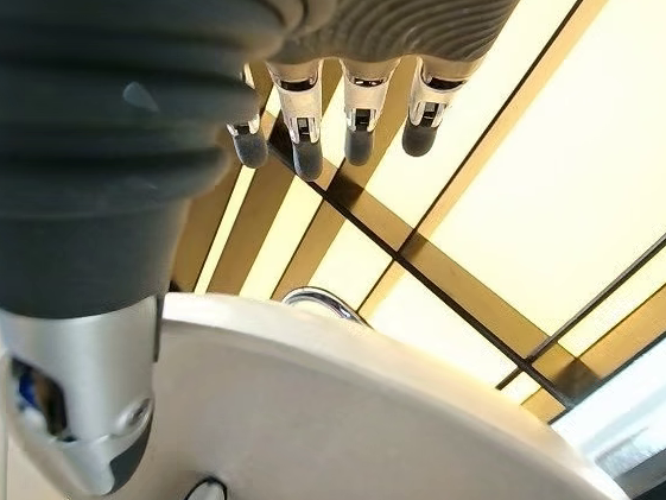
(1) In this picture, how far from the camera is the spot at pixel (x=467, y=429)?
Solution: 10.3 centimeters
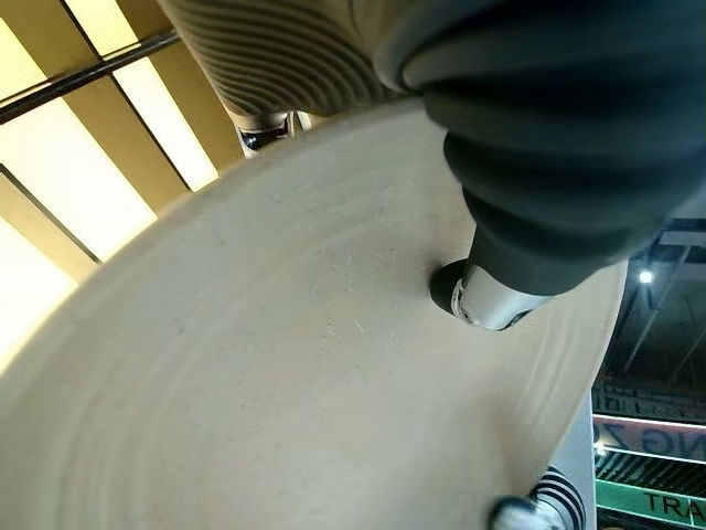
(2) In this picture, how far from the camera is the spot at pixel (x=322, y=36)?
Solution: 6.3 centimeters
